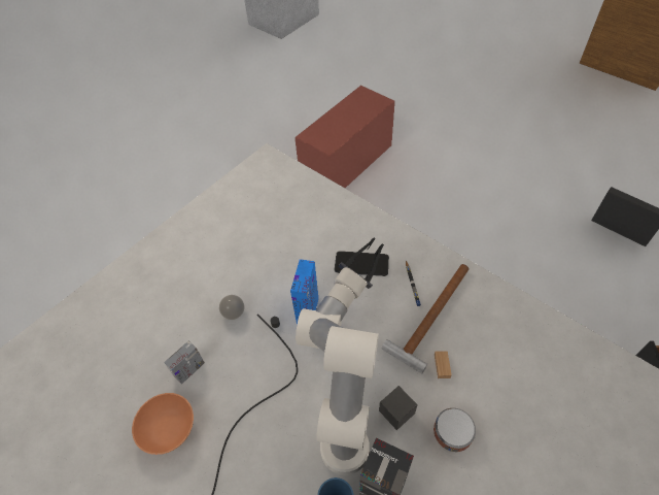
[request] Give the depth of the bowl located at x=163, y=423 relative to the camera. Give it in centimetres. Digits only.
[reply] 113.8
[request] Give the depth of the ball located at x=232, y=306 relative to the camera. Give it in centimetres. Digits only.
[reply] 124.9
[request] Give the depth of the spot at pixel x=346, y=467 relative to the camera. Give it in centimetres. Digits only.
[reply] 103.7
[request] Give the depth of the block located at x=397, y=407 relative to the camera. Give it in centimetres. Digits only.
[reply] 108.4
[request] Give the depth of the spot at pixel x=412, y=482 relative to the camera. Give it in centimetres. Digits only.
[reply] 104.8
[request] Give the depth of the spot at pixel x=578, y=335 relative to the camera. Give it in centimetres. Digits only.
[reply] 123.0
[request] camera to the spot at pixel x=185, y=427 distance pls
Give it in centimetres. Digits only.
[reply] 112.5
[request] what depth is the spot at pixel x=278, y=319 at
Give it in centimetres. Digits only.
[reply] 126.6
